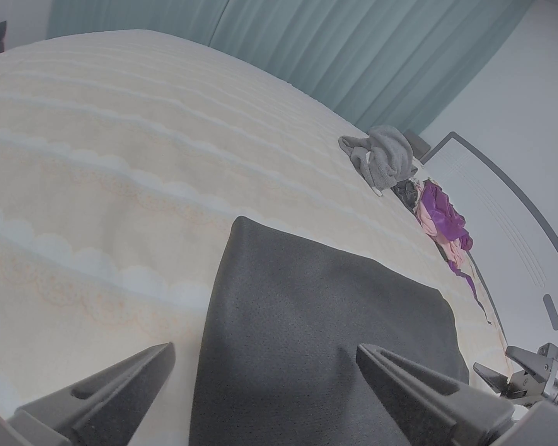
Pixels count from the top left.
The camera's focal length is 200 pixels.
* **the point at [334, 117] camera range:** 92 centimetres
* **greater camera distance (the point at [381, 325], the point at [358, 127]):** the point at [358, 127]
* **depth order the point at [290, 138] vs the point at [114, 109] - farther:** the point at [290, 138]
